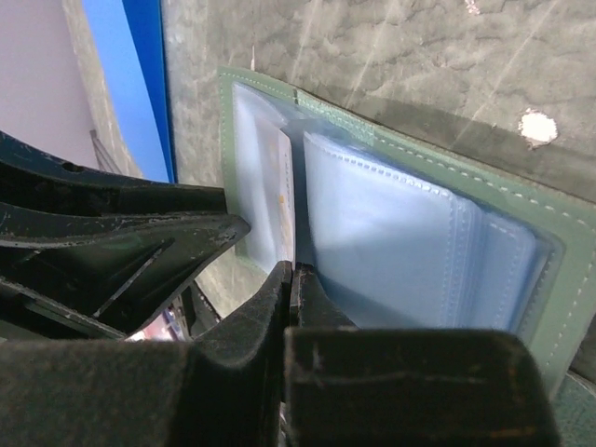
Need depth of point x=171, y=105 from the camera. (in cm) Round it. about 27 centimeters
Need depth of point x=204, y=284 from the camera. (in cm) Round it. about 34 centimeters
Need depth of point x=17, y=161 from the camera. (in cm) Round it. about 18 centimeters
